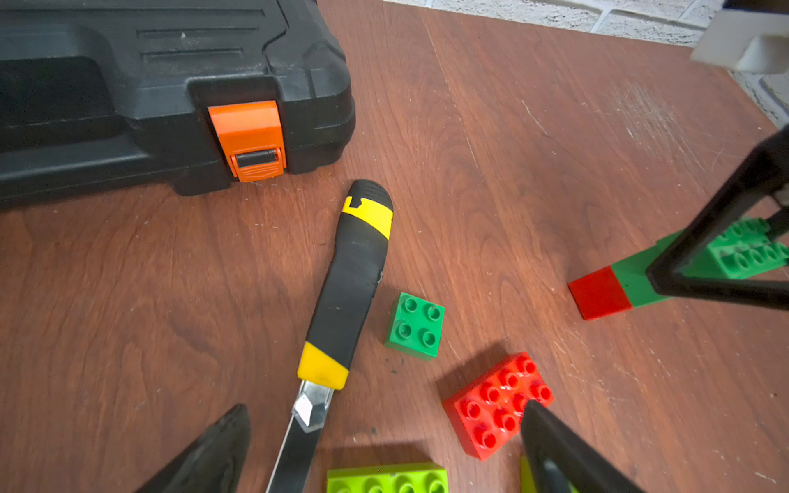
Toward the green square brick at [417, 315] in the image: is the black tool case at [116, 72] moved up or down?
down
Does the green square brick at [417, 315] measure over 2 centimetres across? True or false?
true
left or right: which way does the green square brick at [417, 315] go to reach the black tool case at [116, 72]?
left
